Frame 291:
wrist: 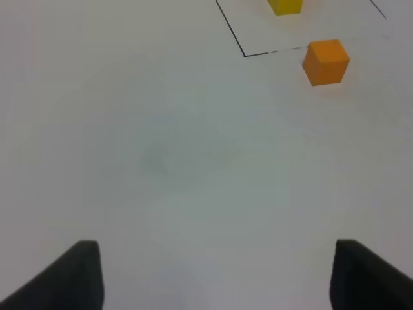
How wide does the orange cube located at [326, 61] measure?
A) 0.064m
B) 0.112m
A) 0.064m
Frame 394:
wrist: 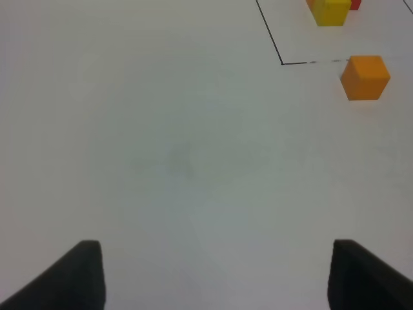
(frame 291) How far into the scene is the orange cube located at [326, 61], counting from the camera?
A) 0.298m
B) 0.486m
B) 0.486m
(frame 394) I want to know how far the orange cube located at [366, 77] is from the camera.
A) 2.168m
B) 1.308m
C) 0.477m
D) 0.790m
C) 0.477m
